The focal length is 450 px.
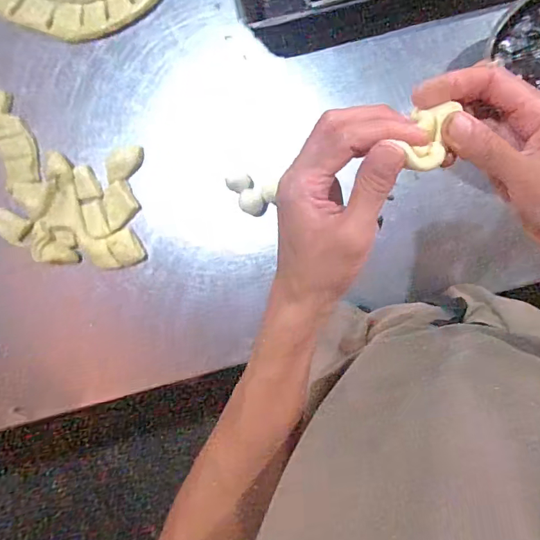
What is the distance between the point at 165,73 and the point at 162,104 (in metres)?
0.042

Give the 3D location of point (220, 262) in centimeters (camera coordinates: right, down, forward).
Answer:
(-6.0, -1.5, 62.6)

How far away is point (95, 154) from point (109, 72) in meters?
0.107

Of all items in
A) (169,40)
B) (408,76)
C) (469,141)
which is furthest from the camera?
(169,40)

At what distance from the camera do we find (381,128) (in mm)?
249

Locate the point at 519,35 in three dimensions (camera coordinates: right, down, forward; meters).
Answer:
(0.290, -0.276, 0.461)

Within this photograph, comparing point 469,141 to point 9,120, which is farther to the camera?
point 9,120

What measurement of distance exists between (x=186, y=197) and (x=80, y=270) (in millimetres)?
160

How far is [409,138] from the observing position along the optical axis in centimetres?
24.5

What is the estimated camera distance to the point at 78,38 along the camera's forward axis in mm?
620

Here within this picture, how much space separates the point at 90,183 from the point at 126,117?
99mm

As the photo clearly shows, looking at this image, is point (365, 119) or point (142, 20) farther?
point (142, 20)

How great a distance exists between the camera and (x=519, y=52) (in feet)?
1.529

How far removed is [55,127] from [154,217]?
0.559ft

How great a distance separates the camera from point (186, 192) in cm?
63.3

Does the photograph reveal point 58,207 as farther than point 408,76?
Yes

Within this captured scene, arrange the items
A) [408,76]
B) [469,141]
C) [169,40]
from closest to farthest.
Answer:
[469,141] → [408,76] → [169,40]

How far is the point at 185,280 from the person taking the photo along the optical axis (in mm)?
633

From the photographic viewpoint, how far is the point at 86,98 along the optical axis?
0.624 metres

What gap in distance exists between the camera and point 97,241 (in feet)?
2.095

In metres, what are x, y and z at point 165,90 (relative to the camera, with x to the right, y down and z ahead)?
(-0.133, -0.241, 0.613)

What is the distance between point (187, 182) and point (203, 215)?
49mm

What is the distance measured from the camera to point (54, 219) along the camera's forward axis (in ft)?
2.112
